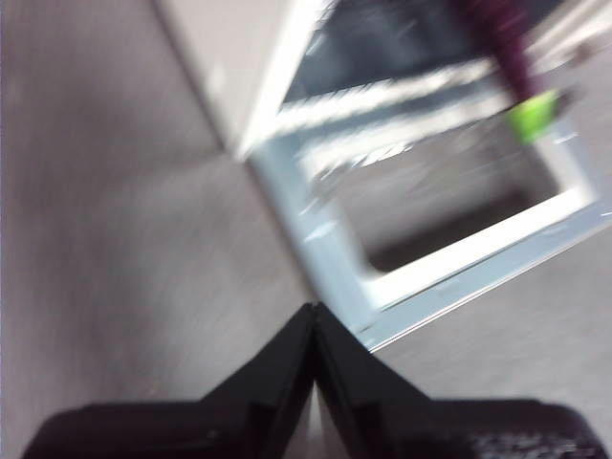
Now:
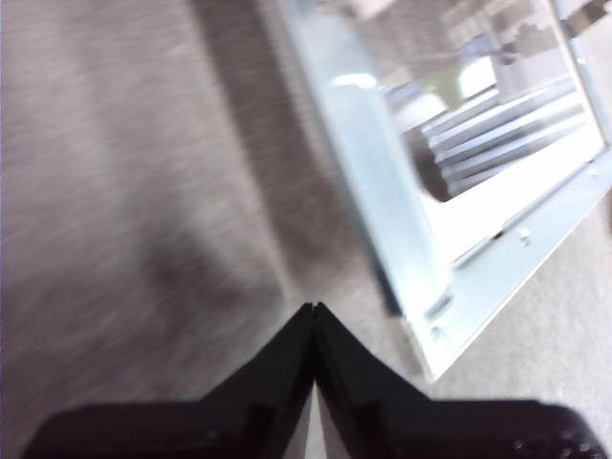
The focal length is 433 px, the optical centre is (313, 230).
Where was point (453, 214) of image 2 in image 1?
[406, 275]
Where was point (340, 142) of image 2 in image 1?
[326, 250]
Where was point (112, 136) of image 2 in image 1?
[235, 254]
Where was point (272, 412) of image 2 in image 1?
on the gripper
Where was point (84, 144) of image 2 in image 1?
[224, 260]
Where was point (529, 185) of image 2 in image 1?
[485, 248]
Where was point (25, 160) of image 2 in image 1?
[204, 270]
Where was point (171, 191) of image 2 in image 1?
[259, 275]
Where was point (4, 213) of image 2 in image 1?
[198, 291]
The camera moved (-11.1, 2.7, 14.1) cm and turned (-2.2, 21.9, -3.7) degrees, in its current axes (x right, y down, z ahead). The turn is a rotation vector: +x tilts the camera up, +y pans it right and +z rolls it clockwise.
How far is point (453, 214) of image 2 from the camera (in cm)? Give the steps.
In image 1: (406, 275)
Lens distortion: small
Corrected for the turn = (406, 275) rotated by (2.2, -21.9, 3.7) degrees = (236, 258)
Parallax in x = 236 - 453 = -217 px
Pixels from centre = 236 - 313 = -77 px
Depth = (focal length · move right - pixels from centre · move ahead) / parallax = (433 · (-11.1) - (-77) · 14.1) / (-217) = (-4806.3 - (-1085.7)) / (-217) = -3720.6 / (-217) = 17.1 cm
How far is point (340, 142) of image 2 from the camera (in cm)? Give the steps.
In image 1: (326, 250)
Lens distortion: small
Corrected for the turn = (326, 250) rotated by (2.2, -21.9, 3.7) degrees = (153, 229)
Parallax in x = 153 - 340 = -187 px
Pixels from centre = 153 - 313 = -160 px
Depth = (focal length · move right - pixels from centre · move ahead) / parallax = (433 · (-11.1) - (-160) · 14.1) / (-187) = (-4806.3 - (-2256)) / (-187) = -2550.3 / (-187) = 13.6 cm
